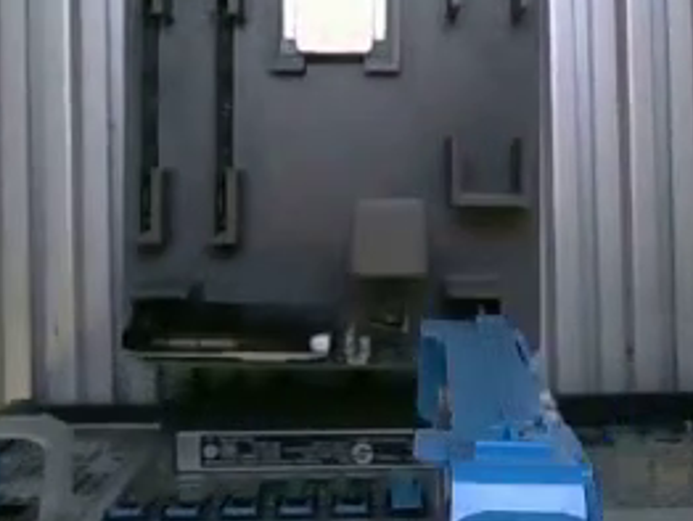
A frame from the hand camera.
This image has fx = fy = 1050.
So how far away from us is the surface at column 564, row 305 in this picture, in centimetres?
52.6 centimetres from the camera.
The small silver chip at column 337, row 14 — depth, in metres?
The camera is 0.499 metres from the small silver chip at column 337, row 14.
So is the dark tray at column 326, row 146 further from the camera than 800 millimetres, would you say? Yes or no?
no
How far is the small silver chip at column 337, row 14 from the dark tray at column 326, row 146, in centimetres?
6.5 centimetres or so.
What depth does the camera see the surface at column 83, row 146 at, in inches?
It's roughly 20.8 inches from the lens.
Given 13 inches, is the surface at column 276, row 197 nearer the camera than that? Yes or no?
no
